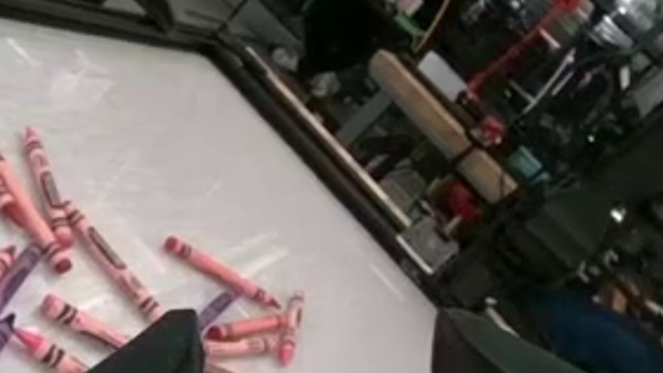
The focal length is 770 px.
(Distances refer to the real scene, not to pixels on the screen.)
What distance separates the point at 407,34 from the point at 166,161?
2443 mm

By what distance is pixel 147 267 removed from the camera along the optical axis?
0.412 metres

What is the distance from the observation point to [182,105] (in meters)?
0.663

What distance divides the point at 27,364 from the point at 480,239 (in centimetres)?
51.6

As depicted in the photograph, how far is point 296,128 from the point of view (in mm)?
782

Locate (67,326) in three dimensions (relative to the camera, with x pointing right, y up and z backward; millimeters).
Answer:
(-116, -61, -321)

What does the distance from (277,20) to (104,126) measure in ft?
9.193

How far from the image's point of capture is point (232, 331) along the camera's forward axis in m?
0.413

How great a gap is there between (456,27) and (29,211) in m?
2.752

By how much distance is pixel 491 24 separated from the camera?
293.8 centimetres

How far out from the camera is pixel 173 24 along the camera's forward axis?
0.710m

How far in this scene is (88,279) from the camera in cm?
35.9

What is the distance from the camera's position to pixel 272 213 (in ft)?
2.051

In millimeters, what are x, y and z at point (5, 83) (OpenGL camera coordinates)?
(-199, 63, -447)

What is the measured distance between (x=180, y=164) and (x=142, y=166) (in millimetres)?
53

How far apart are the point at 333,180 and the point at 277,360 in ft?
1.160

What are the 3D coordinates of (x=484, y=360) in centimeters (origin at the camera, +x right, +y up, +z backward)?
(1.7, -2.0, -9.0)

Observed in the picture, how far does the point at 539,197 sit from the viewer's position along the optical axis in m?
0.714
